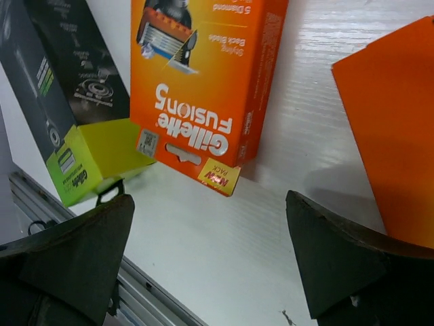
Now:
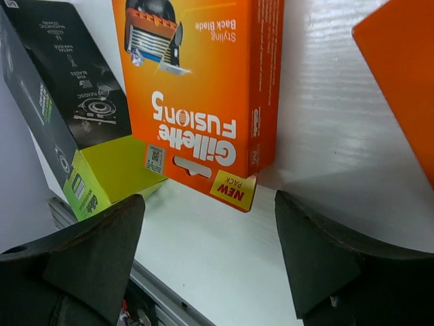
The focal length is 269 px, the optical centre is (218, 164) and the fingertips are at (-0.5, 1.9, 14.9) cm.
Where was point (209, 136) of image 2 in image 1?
[206, 129]
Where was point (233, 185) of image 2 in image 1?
[219, 173]
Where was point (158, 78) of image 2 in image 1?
[165, 73]
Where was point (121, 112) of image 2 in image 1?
[118, 96]
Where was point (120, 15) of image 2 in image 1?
[137, 12]
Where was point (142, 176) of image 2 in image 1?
[133, 158]
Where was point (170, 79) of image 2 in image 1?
[177, 76]
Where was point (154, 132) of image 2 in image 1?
[154, 119]
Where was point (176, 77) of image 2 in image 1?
[184, 75]
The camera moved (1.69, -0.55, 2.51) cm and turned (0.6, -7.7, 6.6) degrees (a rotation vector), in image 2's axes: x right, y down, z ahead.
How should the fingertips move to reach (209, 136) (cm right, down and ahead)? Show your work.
In image 1: (206, 129)
Lens distortion: small
Corrected for the turn = (206, 129) rotated by (-0.6, 7.7, -6.6) degrees = (238, 131)
Parallax in x = 238 − 209 = 29 px
Pixels from centre = 238 − 218 = 20 px
Depth = (focal length × move right − pixels from centre × move ahead) ÷ parallax = (269 × 1.69 − 20 × 2.51) ÷ 29 = (454.61 − 50.2) ÷ 29 = 404.41 ÷ 29 = 13.9 cm
Right of the camera = (x − centre x) × depth ÷ focal length = (209 − 218) × 13.9 ÷ 269 = -0.5 cm
Down from the camera = (y − centre y) × depth ÷ focal length = (136 − 164) × 13.9 ÷ 269 = -1.4 cm
Offset = (right, down, depth) − fingertips = (-0.5, -1.4, 13.9) − (-0.5, 1.9, 14.9) = (0.0, -3.3, -1.0) cm
Between the fingers? no
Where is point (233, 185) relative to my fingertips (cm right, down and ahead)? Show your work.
In image 1: (219, 173)
Lens distortion: small
Corrected for the turn = (219, 173) rotated by (-0.6, 7.7, -6.6) degrees = (257, 174)
Parallax in x = 257 − 233 = 24 px
Pixels from centre = 257 − 218 = 39 px
Depth = (focal length × move right − pixels from centre × move ahead) ÷ parallax = (269 × 1.69 − 39 × 2.51) ÷ 24 = (454.61 − 97.89) ÷ 24 = 356.72 ÷ 24 = 14.9 cm
Right of the camera = (x − centre x) × depth ÷ focal length = (233 − 218) × 14.9 ÷ 269 = 0.8 cm
Down from the camera = (y − centre y) × depth ÷ focal length = (185 − 164) × 14.9 ÷ 269 = 1.2 cm
Offset = (right, down, depth) − fingertips = (0.8, 1.2, 14.9) − (-0.5, 1.9, 14.9) = (1.3, -0.7, 0.0) cm
Between the fingers? maybe
